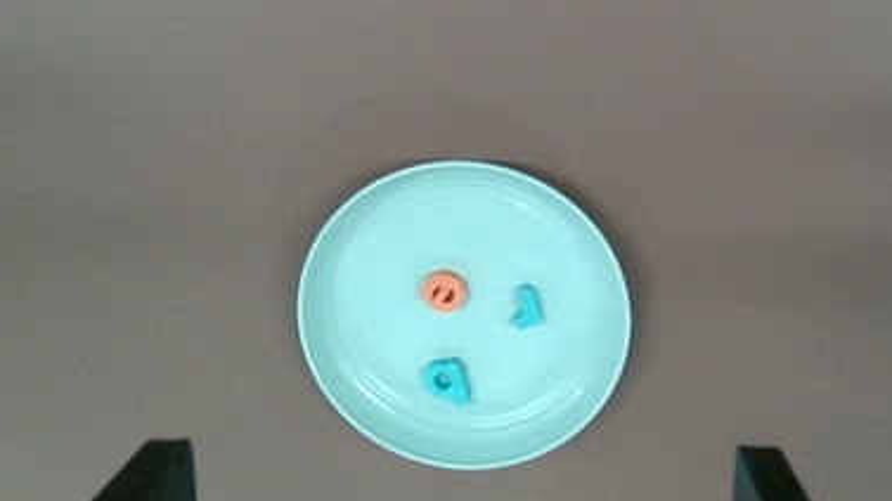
Input: Is the blue plate located at (488, 384) still farther away than 20 centimeters along the line the tool tip is pointing?
Output: Yep.
